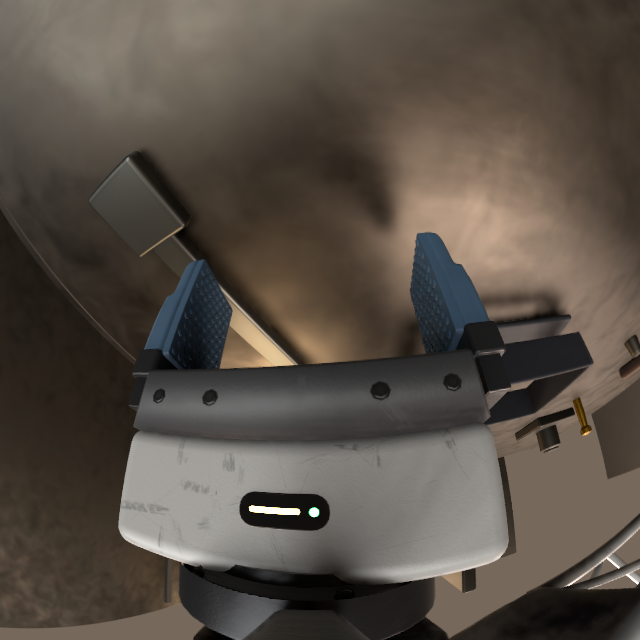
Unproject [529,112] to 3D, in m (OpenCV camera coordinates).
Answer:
(0.099, -0.098, 0.078)

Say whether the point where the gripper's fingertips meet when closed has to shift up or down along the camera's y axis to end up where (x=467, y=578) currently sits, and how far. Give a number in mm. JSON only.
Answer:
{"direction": "down", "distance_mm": 185}

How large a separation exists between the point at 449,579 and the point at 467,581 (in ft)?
0.107

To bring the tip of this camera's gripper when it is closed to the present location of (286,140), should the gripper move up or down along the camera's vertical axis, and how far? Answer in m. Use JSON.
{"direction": "up", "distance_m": 0.057}

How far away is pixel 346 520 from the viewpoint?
45mm

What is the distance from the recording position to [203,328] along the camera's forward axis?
0.115 metres

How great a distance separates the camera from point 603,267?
0.145 m

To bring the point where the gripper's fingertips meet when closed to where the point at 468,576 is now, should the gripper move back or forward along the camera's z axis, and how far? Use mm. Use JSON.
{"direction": "back", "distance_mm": 25}

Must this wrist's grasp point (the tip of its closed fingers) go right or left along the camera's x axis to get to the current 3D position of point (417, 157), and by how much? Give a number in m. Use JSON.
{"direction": "right", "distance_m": 0.048}

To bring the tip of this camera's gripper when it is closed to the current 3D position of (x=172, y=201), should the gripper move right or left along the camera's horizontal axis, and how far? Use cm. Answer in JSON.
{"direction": "left", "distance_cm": 7.0}

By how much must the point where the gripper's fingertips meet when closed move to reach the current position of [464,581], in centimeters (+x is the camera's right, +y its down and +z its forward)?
(9.5, 18.7, -2.7)

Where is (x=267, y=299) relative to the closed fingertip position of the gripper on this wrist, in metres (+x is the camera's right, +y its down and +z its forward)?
(-0.032, 0.008, 0.054)

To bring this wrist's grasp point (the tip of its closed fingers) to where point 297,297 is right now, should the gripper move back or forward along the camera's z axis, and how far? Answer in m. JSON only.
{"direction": "forward", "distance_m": 0.053}

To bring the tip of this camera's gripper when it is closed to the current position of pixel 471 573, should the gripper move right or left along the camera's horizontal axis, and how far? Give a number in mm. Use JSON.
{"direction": "right", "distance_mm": 100}

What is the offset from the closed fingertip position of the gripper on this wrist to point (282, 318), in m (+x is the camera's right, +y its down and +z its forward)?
(-0.023, 0.020, 0.070)

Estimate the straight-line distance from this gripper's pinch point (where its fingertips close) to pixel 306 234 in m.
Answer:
0.028

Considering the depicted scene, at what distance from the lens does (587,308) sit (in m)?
0.186

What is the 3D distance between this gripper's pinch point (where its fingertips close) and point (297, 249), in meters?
0.030
